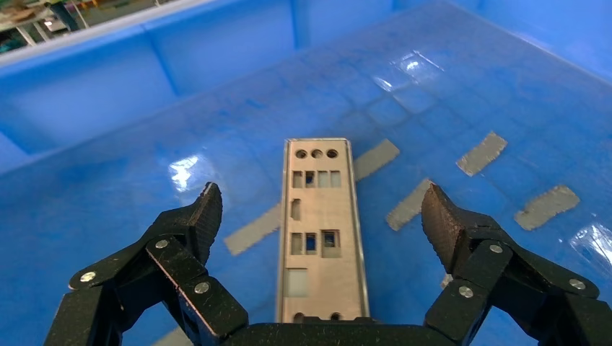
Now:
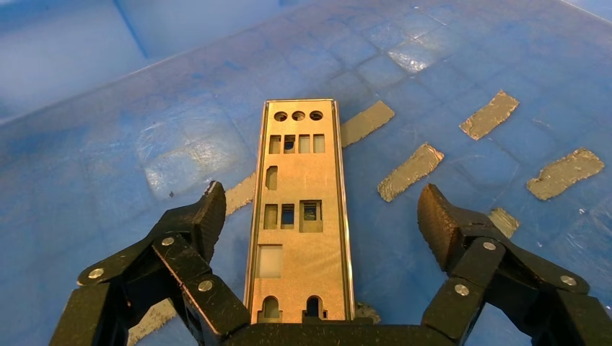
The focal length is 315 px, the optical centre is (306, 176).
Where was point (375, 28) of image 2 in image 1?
[381, 71]
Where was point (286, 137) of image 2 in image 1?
[306, 173]
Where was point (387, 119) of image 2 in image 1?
[393, 156]
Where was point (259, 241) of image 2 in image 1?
[287, 265]
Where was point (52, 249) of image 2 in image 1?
hidden
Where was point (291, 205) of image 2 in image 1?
[313, 234]
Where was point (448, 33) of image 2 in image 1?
[445, 77]
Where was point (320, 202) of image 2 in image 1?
[337, 231]
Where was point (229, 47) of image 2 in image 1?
[250, 87]
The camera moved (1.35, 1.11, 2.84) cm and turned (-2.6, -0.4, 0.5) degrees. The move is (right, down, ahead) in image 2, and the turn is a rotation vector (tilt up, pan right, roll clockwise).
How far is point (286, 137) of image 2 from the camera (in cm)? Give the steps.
Same point in image 1: (306, 173)
Lens distortion: small
Without the rotation = (306, 173) rotated by (2.6, 0.4, -0.5) degrees = (308, 159)
Shift in x = 308 - 286 = 22 px
Pixels from centre = 308 - 306 = 2 px
Depth = (focal length × move right - pixels from centre × move ahead) / shift = (315 × 1.35 - 2 × 2.84) / 22 = (425.25 - 5.68) / 22 = 419.57 / 22 = 19.1 cm
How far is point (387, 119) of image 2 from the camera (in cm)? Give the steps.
Same point in image 1: (393, 156)
Lens distortion: small
Without the rotation = (393, 156) rotated by (2.6, 0.4, -0.5) degrees = (395, 141)
Shift in y = 141 - 119 = 22 px
Pixels from centre = 141 - 176 = -35 px
Depth = (focal length × move down - pixels from centre × move ahead) / shift = (315 × 1.11 - (-35) × 2.84) / 22 = (349.65 - (-99.4)) / 22 = 449.05 / 22 = 20.4 cm
